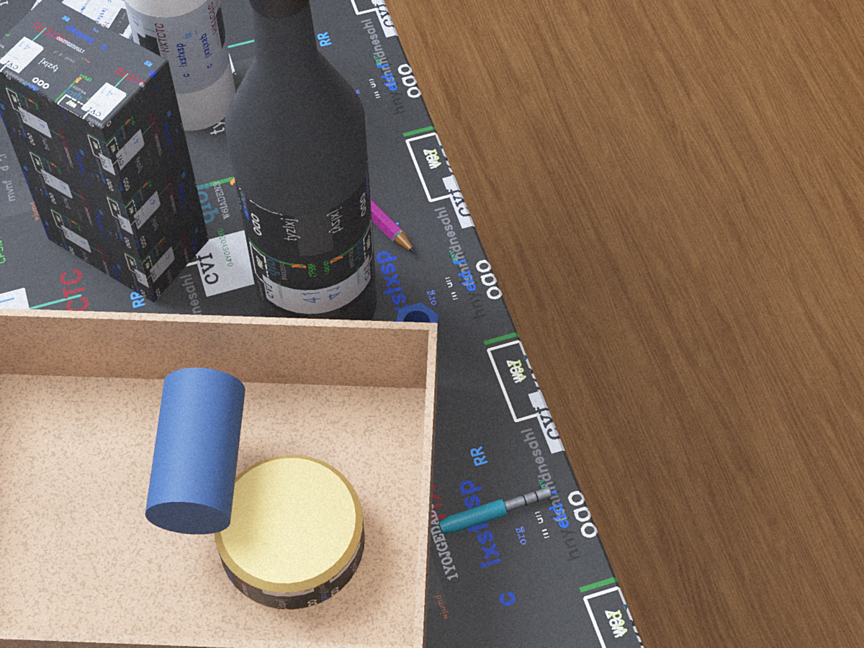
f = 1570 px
Operator: Estimate the can at (292, 533)'s real width, not how big it looks in the image.
Robot: around 0.079 m
Operator: What's the actual width across the cylinder at (196, 451)?
Robot: around 0.046 m
Operator: The cylinder at (196, 451) — real length?
Robot: around 0.094 m
